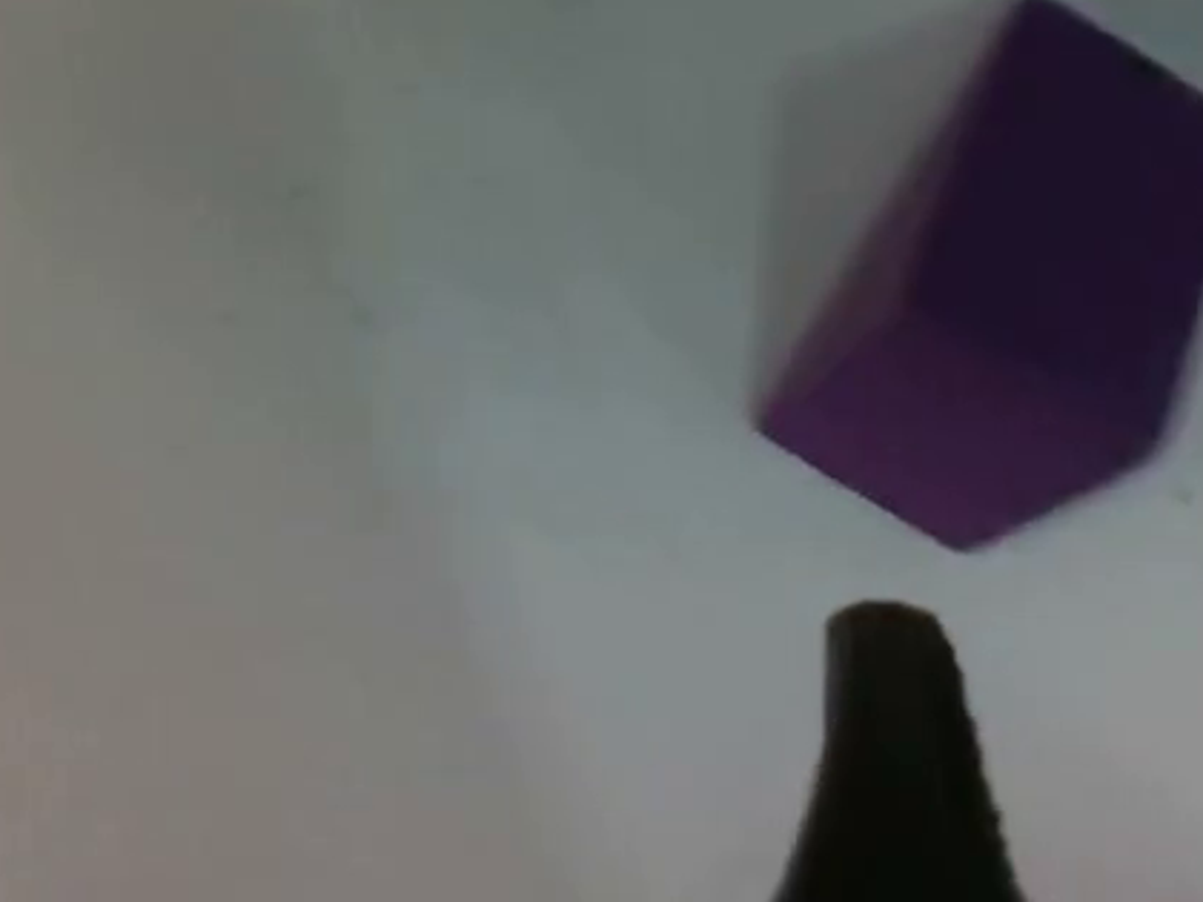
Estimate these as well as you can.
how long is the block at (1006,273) 57 mm
